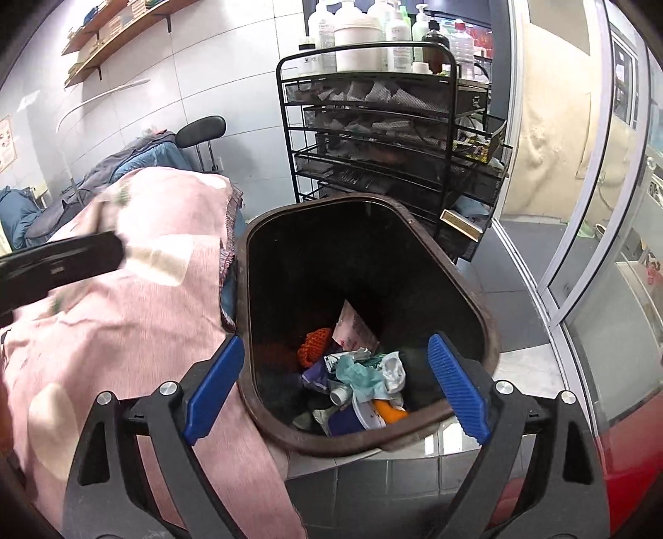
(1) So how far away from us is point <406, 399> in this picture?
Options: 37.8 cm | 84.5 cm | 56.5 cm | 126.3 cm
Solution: 37.8 cm
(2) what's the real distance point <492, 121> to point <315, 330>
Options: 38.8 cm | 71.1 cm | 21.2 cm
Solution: 71.1 cm
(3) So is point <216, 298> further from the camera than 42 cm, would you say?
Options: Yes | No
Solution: No
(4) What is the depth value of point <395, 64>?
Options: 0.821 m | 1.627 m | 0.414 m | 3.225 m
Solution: 0.414 m
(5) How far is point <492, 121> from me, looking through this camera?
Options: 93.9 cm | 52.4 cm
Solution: 52.4 cm
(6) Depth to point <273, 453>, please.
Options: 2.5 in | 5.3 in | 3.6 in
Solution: 5.3 in
